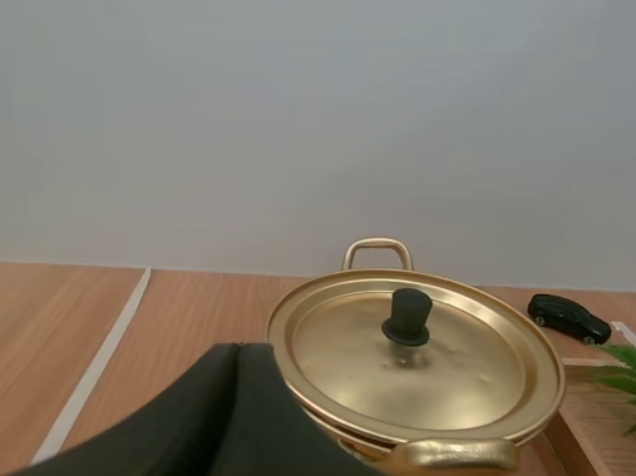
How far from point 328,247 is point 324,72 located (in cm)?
17.0

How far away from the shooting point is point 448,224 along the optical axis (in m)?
0.49

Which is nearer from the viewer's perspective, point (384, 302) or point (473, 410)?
point (473, 410)

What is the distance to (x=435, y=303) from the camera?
346 mm

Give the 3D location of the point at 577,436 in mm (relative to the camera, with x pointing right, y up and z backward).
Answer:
(156, -120, -298)

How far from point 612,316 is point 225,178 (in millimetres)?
395

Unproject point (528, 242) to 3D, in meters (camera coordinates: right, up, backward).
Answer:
(0.211, -0.005, -0.498)

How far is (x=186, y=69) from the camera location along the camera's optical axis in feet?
1.38

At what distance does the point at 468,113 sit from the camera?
1.448 ft

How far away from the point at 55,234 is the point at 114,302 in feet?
0.37

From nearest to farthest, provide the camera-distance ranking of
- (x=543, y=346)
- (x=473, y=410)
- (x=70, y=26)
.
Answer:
(x=473, y=410), (x=543, y=346), (x=70, y=26)

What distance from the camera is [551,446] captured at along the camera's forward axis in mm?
320

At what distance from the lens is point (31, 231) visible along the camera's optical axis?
482 millimetres

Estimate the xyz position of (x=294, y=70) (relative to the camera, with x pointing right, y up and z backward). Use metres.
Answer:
(-0.021, 0.145, -0.422)

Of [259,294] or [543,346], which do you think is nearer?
[543,346]

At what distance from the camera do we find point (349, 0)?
0.40 metres

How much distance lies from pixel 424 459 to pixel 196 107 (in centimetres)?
35.0

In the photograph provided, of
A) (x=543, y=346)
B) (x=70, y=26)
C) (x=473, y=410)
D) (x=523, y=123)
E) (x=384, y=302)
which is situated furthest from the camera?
(x=523, y=123)

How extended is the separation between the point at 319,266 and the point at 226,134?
0.16m

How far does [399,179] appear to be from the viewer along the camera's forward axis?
467 millimetres

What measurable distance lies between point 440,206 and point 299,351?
25.4 cm

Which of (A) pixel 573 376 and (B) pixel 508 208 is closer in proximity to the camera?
(A) pixel 573 376

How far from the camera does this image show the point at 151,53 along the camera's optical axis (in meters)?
0.41
